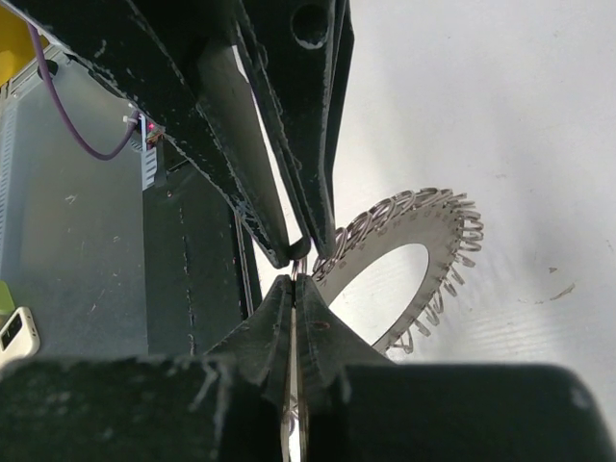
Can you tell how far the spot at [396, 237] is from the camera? 18 cm.
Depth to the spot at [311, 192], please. 12 cm.
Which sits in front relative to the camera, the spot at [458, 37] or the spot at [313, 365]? The spot at [313, 365].
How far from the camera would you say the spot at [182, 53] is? 9 cm.
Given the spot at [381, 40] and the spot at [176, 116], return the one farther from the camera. The spot at [381, 40].
